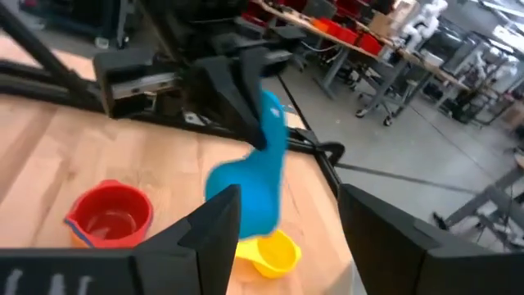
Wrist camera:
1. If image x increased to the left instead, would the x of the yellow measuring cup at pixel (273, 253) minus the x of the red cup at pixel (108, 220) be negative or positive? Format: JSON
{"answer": "negative"}
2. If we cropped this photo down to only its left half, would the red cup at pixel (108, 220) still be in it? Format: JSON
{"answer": "yes"}
